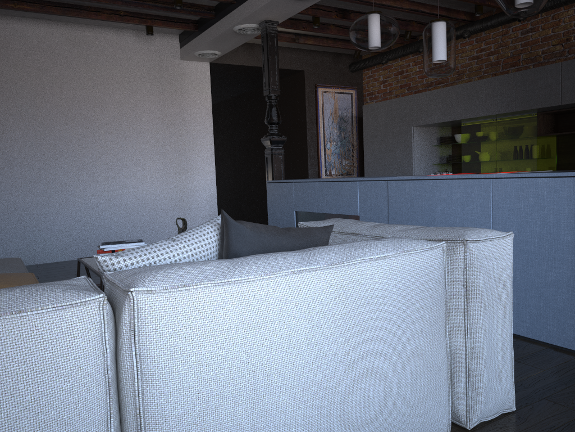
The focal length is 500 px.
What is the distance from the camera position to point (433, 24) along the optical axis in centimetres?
303

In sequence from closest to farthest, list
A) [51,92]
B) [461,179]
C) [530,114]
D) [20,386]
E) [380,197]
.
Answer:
[20,386] → [461,179] → [380,197] → [530,114] → [51,92]

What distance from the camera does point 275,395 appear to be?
1.24 m

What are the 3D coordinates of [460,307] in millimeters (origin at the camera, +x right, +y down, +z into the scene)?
(576, 294, 1661)

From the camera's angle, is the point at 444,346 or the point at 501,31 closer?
the point at 444,346

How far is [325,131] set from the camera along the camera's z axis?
24.8 feet

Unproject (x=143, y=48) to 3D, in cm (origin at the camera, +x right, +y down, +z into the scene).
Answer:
(-178, -211, 615)

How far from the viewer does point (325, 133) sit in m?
7.57

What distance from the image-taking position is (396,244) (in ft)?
5.14

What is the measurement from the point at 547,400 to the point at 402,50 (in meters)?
5.79

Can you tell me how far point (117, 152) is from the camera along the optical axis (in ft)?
19.9

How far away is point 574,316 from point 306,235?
1455 mm

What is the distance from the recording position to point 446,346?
1.63 meters

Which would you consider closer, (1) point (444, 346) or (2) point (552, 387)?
(1) point (444, 346)

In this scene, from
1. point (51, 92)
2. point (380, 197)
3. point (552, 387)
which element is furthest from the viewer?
point (51, 92)

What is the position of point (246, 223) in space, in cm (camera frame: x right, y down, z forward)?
(-13, 1, 158)

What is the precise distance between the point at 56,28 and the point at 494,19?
4.93 meters

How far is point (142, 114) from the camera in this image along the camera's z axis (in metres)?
6.19

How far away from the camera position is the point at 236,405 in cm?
119

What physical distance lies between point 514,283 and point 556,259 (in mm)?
270

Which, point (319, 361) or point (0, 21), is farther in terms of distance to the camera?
point (0, 21)

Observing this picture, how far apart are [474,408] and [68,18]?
5741mm

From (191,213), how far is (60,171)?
5.46 ft
